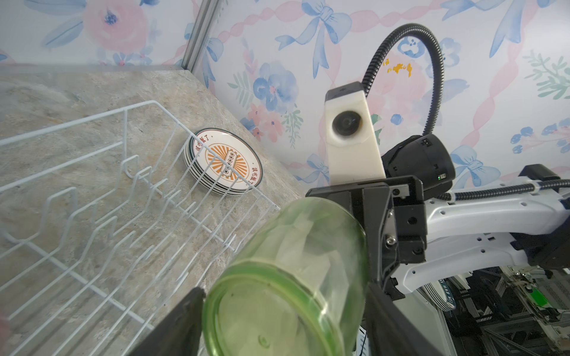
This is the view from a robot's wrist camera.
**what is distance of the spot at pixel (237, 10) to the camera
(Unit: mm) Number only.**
585

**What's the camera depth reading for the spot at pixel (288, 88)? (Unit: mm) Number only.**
628

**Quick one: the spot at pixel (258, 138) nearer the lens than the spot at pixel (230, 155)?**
No.

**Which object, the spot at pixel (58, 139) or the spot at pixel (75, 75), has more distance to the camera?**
spot at pixel (75, 75)

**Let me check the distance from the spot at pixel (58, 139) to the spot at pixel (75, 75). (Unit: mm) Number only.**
168

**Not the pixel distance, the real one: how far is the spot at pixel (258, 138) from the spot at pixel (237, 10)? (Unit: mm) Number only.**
358

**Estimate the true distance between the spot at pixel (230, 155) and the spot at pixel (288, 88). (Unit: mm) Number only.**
291

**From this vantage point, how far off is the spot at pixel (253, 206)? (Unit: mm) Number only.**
490

